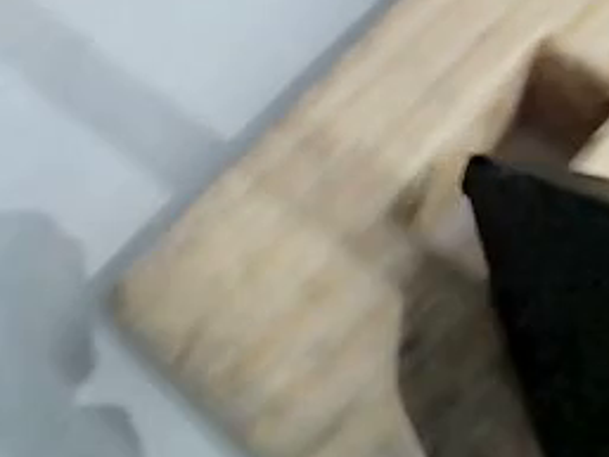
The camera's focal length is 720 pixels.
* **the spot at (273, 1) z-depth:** 0.139 m
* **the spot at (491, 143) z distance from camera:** 0.124 m
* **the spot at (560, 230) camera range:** 0.082 m
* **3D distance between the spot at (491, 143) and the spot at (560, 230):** 0.044 m
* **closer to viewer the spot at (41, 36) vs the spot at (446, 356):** The spot at (446, 356)
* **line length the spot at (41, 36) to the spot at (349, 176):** 0.067 m
